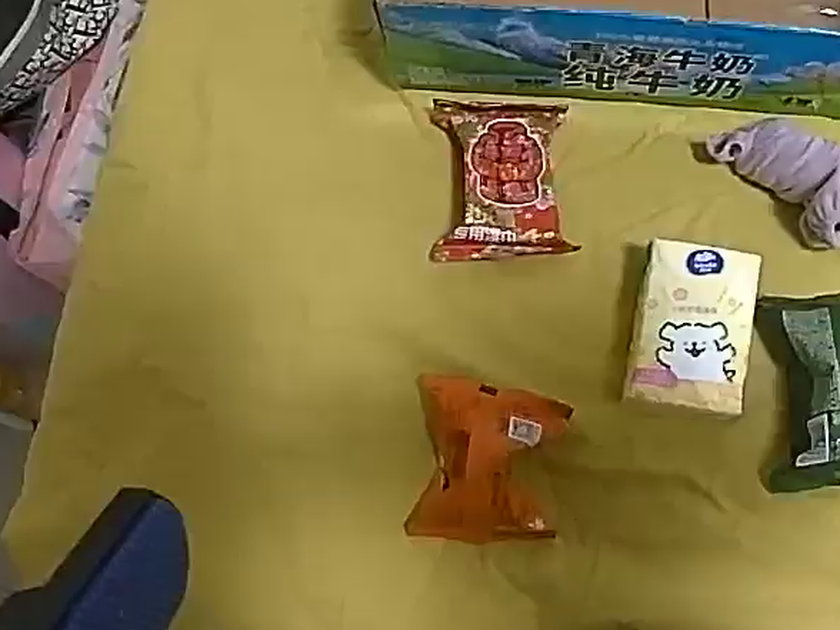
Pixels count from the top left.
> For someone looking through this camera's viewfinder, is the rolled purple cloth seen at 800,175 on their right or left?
Right.
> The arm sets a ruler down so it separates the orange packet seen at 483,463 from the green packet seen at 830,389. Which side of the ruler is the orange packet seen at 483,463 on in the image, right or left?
Left.
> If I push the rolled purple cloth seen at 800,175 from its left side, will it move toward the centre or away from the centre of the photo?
Away from the centre.
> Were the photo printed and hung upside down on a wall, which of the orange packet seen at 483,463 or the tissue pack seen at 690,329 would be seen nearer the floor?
The tissue pack.
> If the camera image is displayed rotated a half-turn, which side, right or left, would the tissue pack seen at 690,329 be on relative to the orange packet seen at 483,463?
Left.
